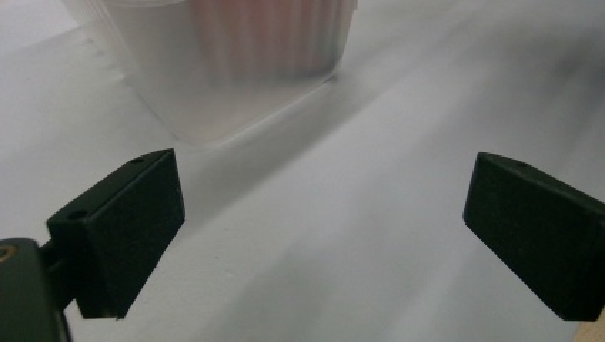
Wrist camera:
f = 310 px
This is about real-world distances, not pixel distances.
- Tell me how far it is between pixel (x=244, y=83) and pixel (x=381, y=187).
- roughly 9.5cm
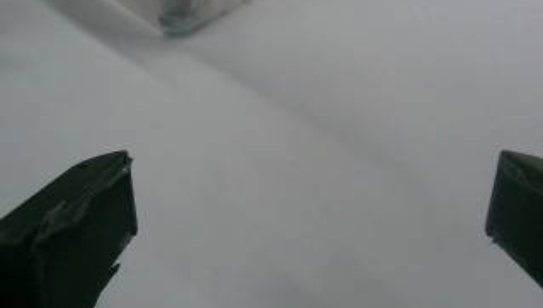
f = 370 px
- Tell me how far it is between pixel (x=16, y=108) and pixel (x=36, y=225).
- roughly 22.2cm
